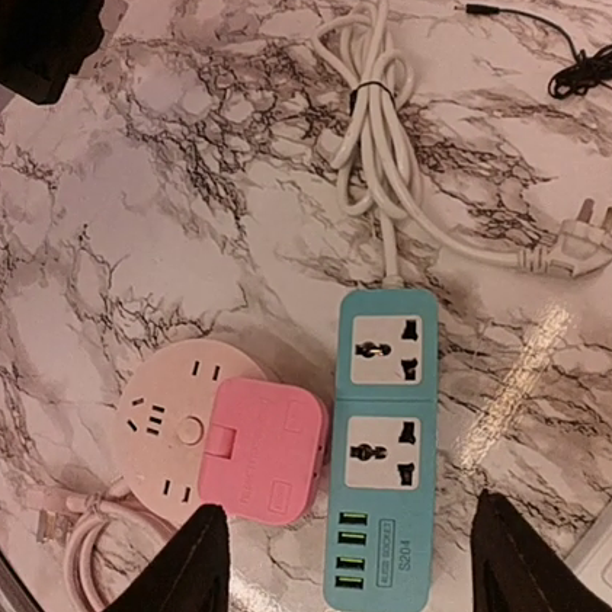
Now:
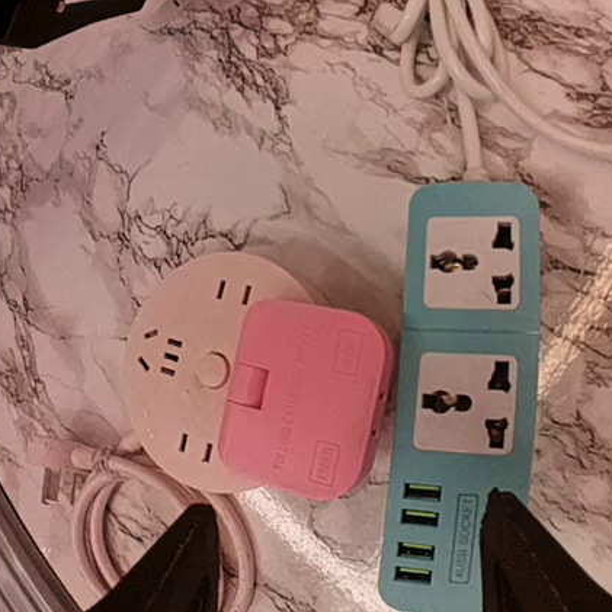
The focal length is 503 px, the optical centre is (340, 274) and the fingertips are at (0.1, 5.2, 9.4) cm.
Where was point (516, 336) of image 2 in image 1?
[419, 403]
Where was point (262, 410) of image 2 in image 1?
[231, 459]
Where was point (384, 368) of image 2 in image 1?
[322, 428]
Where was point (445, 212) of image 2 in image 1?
[367, 312]
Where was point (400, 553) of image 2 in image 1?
[338, 566]
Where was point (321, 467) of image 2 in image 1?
[277, 500]
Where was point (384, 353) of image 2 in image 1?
[321, 417]
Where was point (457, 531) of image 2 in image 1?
[380, 547]
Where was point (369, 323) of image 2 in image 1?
[311, 395]
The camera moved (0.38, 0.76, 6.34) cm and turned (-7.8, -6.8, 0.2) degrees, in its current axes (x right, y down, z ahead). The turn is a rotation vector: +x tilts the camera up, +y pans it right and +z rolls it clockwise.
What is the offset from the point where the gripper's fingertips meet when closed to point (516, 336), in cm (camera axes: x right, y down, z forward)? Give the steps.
In image 1: (419, 403)
Lens distortion: too large to triangulate
Depth ≈ 16.2 cm
Right of the camera ≈ 6.0 cm
Down from the camera ≈ 2.1 cm
From the fingertips = (right, down, depth) - fingertips = (6.0, 2.1, 16.2) - (0.1, 5.2, 9.4) = (5.9, -3.1, 6.8) cm
Between the fingers? no
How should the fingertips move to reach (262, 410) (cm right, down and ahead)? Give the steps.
In image 1: (231, 459)
Lens distortion: too large to triangulate
Depth ≈ 16.8 cm
Right of the camera ≈ -2.7 cm
Down from the camera ≈ 4.7 cm
From the fingertips = (right, down, depth) - fingertips = (-2.7, 4.7, 16.8) - (0.1, 5.2, 9.4) = (-2.8, -0.5, 7.4) cm
Between the fingers? no
